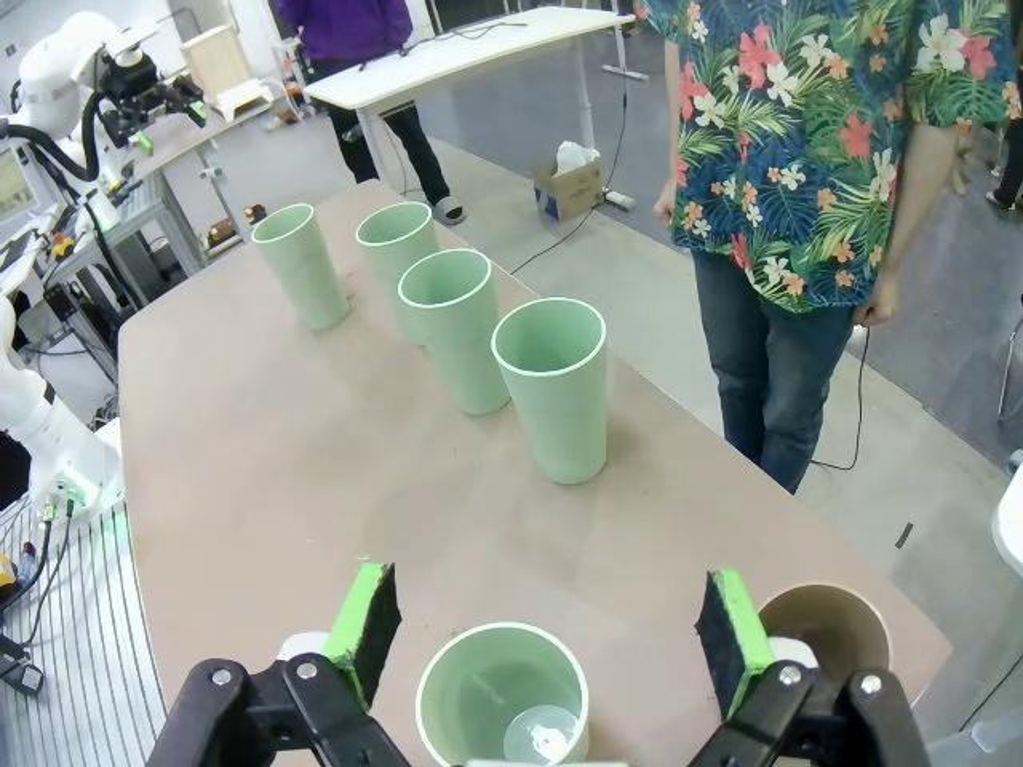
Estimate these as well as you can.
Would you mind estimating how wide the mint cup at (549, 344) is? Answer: 7.3 cm
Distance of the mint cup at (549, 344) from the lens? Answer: 48.5 cm
